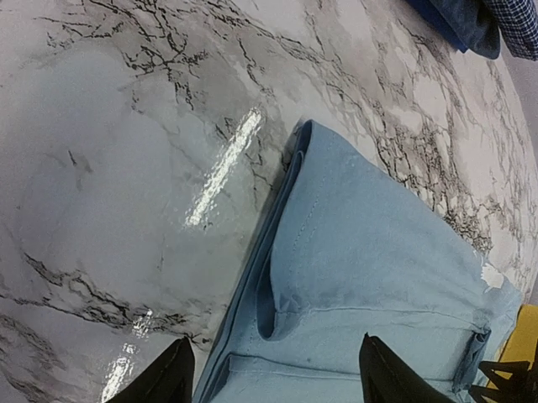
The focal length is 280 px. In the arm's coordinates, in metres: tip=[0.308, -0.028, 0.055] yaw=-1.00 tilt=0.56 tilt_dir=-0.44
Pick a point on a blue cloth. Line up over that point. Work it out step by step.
Blue cloth: at (354, 259)
Going straight down, the gripper lands at: (229, 298)
Offset right in the picture ~ 0.083 m
Offset up in the picture ~ 0.006 m
Picture right, in the arm's axes = (cos(yaw), sin(yaw)) = (cos(-1.00), sin(-1.00)) = (0.540, -0.841)
Picture up, in the arm's axes = (-sin(yaw), cos(yaw)) = (0.841, 0.540)
Move = offset right * picture right + offset up * picture up = 0.083 * (0.540, -0.841) + 0.006 * (0.841, 0.540) = (0.050, -0.067) m
Goal = tip + move = (0.308, -0.028) + (0.050, -0.067) = (0.358, -0.095) m
Distance to move = sqrt(0.050**2 + (-0.067)**2) = 0.084 m
Lined up already (within 0.02 m)? 0.084 >= 0.02, so no
